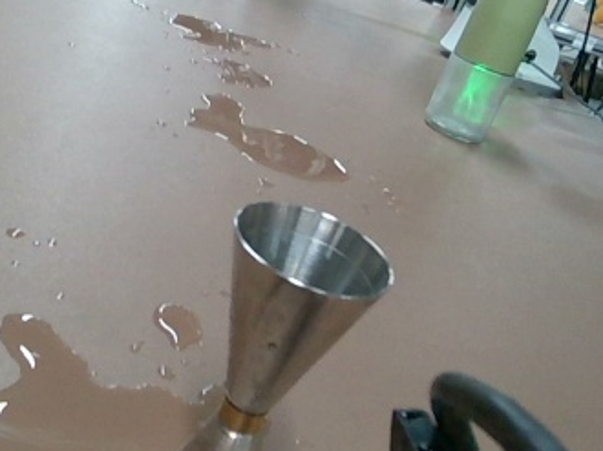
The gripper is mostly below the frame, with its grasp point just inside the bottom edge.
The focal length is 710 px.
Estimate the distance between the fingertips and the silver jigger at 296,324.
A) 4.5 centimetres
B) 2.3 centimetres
A) 4.5 centimetres

